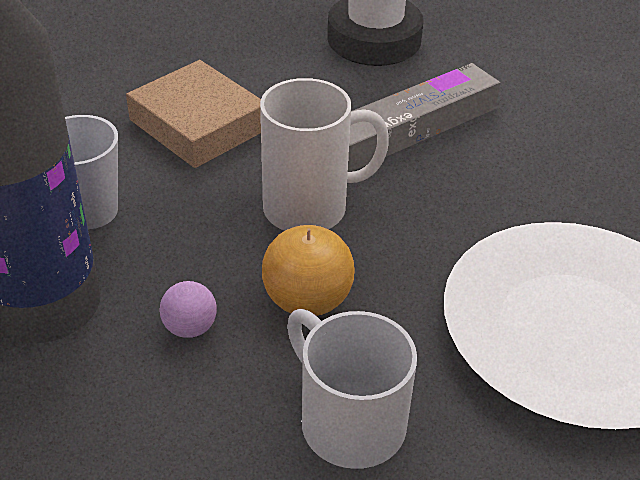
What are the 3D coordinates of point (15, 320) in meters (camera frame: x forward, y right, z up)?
(0.685, -0.225, -0.060)

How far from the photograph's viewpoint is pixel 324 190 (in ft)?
2.522

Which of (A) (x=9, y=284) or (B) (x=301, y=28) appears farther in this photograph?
(B) (x=301, y=28)

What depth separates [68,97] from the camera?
937 mm

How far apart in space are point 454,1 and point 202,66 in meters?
0.344

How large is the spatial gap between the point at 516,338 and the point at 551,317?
38 mm

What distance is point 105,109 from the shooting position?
0.924 metres

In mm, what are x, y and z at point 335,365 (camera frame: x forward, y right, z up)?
(660, 11, -90)

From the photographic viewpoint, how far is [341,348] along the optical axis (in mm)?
650

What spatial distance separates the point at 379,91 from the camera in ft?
3.142

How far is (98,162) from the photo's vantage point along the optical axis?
0.743 metres

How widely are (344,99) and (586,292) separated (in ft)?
0.826

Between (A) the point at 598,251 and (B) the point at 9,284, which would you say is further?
(A) the point at 598,251

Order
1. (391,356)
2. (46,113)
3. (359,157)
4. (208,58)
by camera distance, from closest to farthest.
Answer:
(46,113) < (391,356) < (359,157) < (208,58)

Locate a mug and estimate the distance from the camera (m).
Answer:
(311, 155), 0.739 m

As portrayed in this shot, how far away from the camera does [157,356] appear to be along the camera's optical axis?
0.695 metres

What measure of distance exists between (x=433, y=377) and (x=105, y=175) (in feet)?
1.023

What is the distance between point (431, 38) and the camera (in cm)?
103.6
